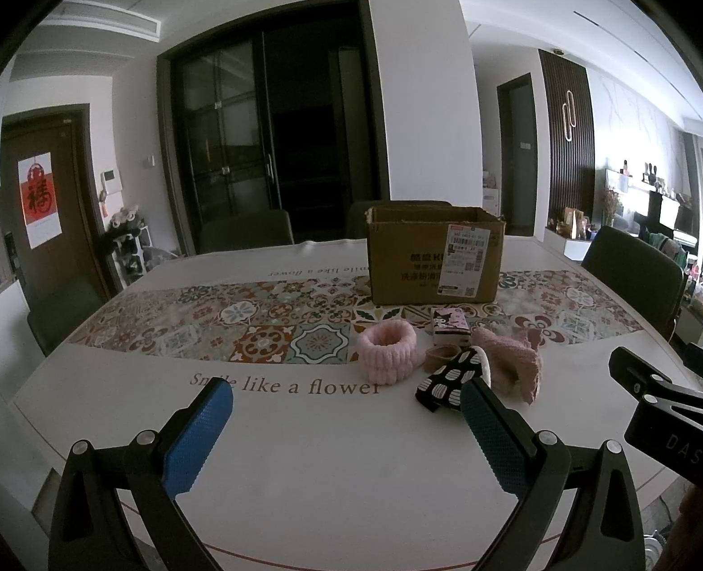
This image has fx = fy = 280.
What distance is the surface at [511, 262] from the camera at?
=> 63 centimeters.
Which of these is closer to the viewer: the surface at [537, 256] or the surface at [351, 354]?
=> The surface at [351, 354].
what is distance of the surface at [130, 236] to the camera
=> 157 centimeters.
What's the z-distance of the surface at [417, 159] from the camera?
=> 149 centimeters.
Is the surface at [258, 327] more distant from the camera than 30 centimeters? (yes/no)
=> Yes.
